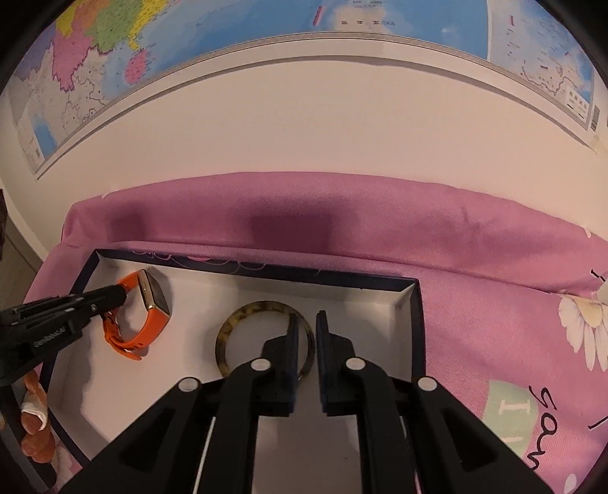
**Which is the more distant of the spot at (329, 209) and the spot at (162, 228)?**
The spot at (162, 228)

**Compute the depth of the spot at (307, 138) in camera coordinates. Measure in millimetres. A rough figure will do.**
164 mm

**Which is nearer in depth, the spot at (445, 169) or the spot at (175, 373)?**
The spot at (175, 373)

